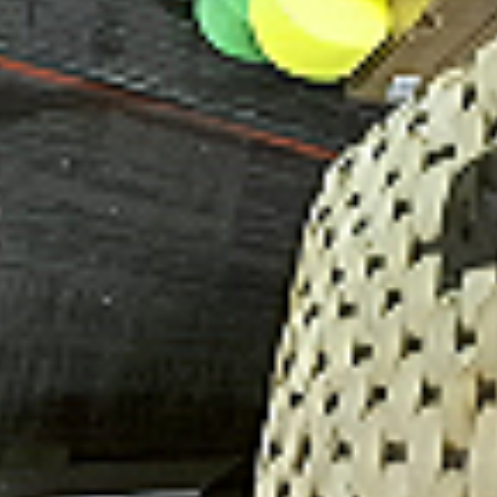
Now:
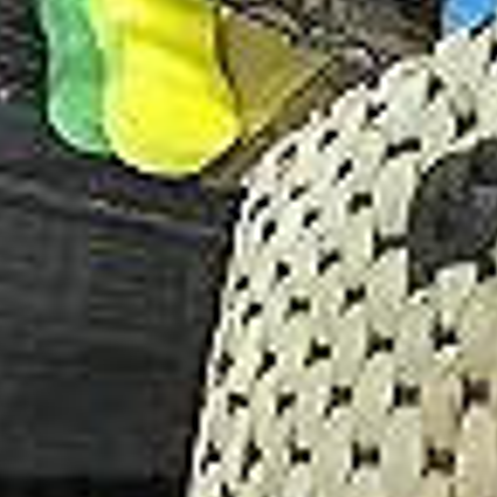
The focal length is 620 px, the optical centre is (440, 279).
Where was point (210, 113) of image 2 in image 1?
[361, 7]
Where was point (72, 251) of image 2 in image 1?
[220, 174]
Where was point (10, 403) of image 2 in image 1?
[164, 319]
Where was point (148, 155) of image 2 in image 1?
[298, 56]
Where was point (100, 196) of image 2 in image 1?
[247, 111]
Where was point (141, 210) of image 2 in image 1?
[287, 129]
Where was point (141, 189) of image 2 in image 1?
[285, 111]
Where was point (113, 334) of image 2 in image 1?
[258, 258]
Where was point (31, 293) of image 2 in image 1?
[182, 212]
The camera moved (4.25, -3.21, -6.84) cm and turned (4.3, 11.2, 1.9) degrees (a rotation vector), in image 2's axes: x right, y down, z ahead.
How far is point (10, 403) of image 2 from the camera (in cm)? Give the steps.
Match in image 1: (164, 319)
Lens distortion: small
Corrected for the turn = (164, 319) rotated by (-4.3, -11.2, -1.9) degrees = (2, 386)
Disparity in y = 386 - 403 = -17 px
Pixels from centre = 386 - 279 = 107 px
Depth = (focal length * move down - pixels from centre * move ahead) / disparity = (620 * (-3.21) - 107 * (-6.84)) / (-17) = (-1990.2 - (-731.88)) / (-17) = -1258.32 / (-17) = 74.0 cm
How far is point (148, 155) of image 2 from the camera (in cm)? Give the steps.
Match in image 1: (298, 56)
Lens distortion: small
Corrected for the turn = (298, 56) rotated by (-4.3, -11.2, -1.9) degrees = (161, 101)
Disparity in y = 101 - 155 = -54 px
Pixels from centre = 101 - 279 = -178 px
Depth = (focal length * move down - pixels from centre * move ahead) / disparity = (620 * (-3.21) - (-178) * (-6.84)) / (-54) = (-1990.2 - 1217.52) / (-54) = -3207.72 / (-54) = 59.4 cm
